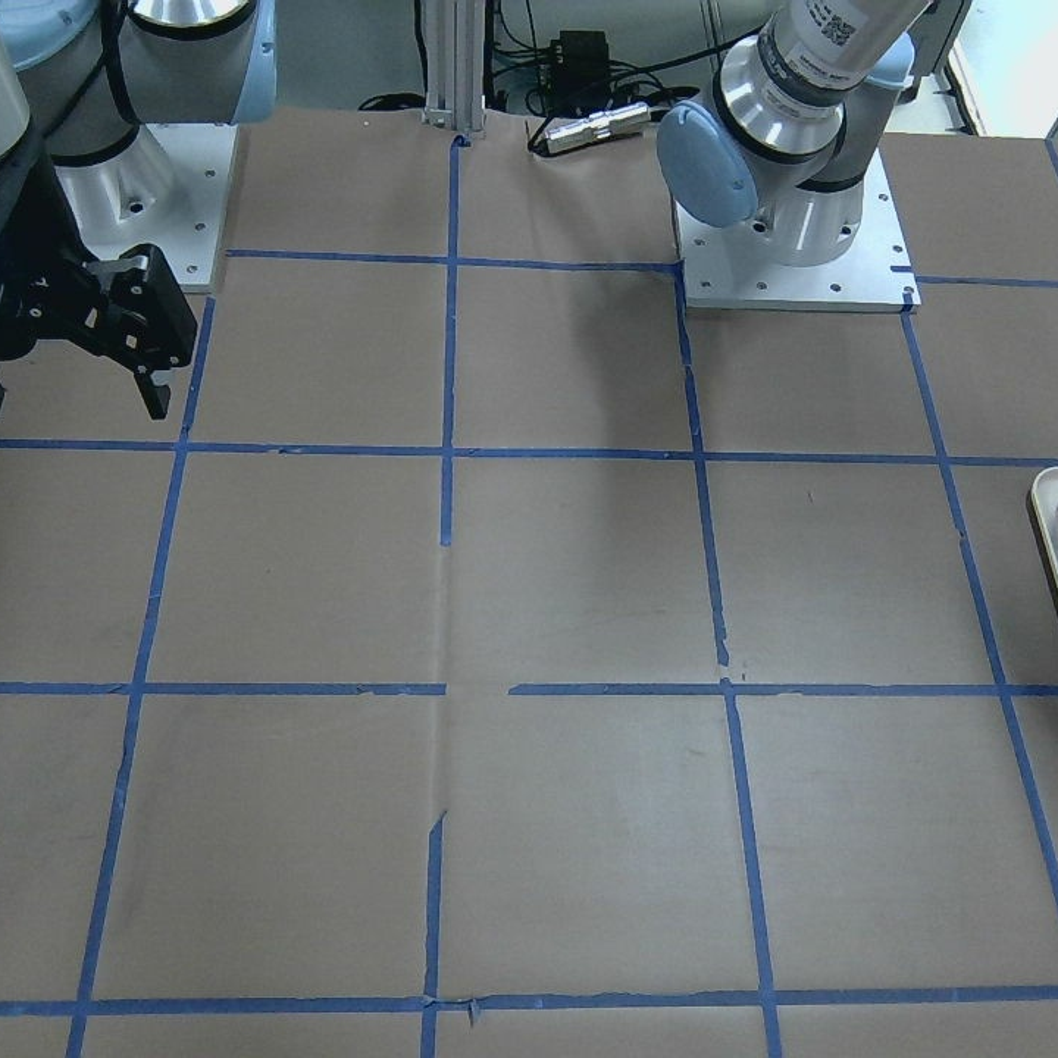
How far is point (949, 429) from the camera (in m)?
1.01
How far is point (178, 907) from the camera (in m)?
0.76
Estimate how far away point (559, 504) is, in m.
0.95
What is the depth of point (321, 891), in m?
0.77
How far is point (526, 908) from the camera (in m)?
0.77
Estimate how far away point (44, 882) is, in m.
0.77
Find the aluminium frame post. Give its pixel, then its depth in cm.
(456, 53), 110.9 cm
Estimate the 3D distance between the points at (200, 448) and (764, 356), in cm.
56.5
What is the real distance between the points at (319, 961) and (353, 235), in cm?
72.6
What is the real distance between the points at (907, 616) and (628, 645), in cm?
25.3
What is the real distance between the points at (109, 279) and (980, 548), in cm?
77.9
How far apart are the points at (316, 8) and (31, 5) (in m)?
1.65
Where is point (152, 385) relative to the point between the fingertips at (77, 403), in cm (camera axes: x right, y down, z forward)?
4.9, -0.7, -2.2
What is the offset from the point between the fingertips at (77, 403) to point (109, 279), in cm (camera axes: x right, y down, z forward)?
5.0, -4.9, -7.9
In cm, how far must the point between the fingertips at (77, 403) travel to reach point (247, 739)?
35.2
